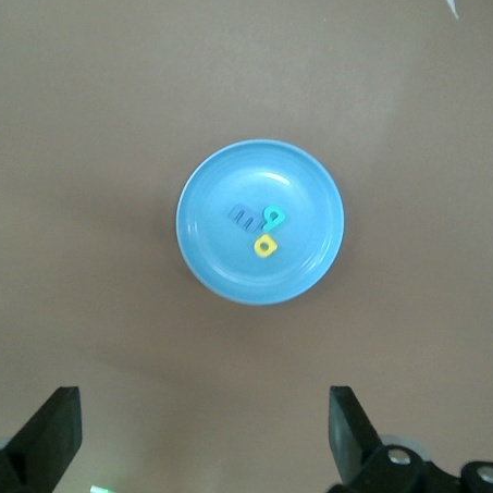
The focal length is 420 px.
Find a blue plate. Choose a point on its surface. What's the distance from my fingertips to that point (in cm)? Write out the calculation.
Where the fingertips would meet: at (206, 396), depth ≈ 16.4 cm
Blue plate: at (262, 218), depth ≈ 51.4 cm
Forward = object depth - fingertip depth = 51.4 - 16.4 = 35.0 cm
Right of the fingertips ≈ 4.6 cm
Down from the fingertips ≈ -8.5 cm
Total distance = sqrt(forward^2 + right^2 + down^2) = sqrt(35.0^2 + 4.6^2 + (-8.5)^2) = 36.3 cm
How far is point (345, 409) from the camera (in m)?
0.130
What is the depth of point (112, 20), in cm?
47.4
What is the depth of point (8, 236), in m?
0.532
